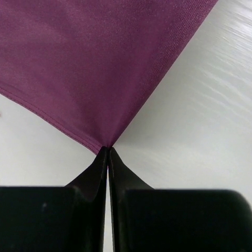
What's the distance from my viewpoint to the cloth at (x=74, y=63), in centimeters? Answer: 13.7 centimeters
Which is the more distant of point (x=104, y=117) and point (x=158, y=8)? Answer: Point (x=104, y=117)
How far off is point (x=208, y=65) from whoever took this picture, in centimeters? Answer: 11.6 centimeters
